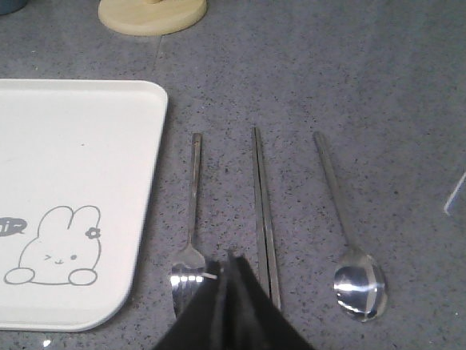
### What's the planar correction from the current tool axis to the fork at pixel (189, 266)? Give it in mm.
left 28 mm, down 89 mm

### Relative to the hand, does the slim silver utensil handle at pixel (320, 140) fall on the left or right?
right

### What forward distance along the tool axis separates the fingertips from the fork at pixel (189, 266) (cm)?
about 15.4 cm

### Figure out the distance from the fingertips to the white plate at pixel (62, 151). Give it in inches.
about 12.0 in

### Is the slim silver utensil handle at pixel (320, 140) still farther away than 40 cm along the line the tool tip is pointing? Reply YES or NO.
NO

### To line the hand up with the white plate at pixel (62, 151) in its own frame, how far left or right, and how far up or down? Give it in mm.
left 155 mm, down 33 mm

